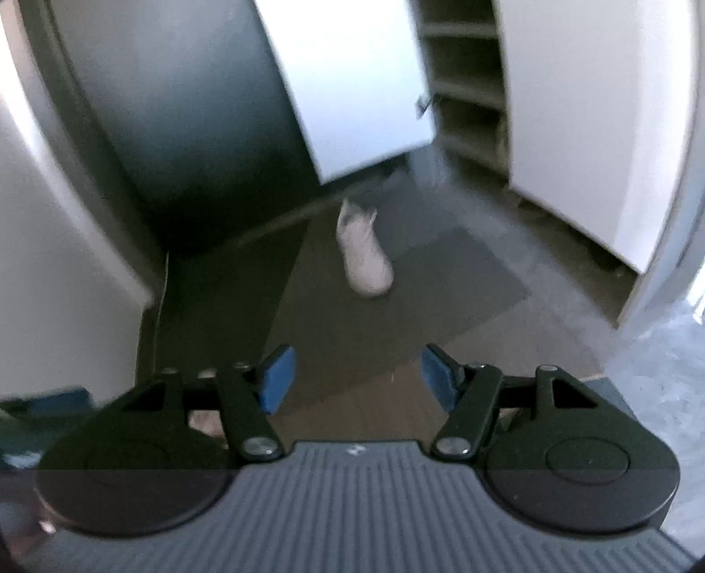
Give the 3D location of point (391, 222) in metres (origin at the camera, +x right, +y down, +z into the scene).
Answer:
(0.119, -0.197, 1.006)

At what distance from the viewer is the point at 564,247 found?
752 mm

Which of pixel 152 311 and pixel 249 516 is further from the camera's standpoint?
pixel 152 311

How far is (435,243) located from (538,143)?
405mm

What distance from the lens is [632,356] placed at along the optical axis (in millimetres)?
503

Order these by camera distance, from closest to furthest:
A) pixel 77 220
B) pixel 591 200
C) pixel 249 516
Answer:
pixel 249 516
pixel 591 200
pixel 77 220

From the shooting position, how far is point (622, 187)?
0.411 m

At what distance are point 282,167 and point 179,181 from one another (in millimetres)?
358

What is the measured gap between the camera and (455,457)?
0.189ft

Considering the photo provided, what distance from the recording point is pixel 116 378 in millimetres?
675

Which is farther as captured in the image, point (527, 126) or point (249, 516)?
point (527, 126)

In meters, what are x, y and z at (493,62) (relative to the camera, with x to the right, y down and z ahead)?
(0.454, -0.718, 0.827)

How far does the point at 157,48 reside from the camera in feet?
2.218

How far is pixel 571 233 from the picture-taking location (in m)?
0.775

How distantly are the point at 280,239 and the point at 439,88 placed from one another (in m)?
0.703

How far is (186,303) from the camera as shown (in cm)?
101.3

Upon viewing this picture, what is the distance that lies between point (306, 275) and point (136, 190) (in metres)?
0.662

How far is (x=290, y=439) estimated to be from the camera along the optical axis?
2.021 feet

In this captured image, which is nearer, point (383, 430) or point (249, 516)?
point (249, 516)

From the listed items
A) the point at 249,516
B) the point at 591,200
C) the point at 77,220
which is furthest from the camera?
the point at 77,220

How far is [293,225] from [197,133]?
0.463 metres

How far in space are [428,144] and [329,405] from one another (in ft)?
2.677

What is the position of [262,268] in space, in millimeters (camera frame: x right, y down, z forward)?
(-281, -56, 1020)
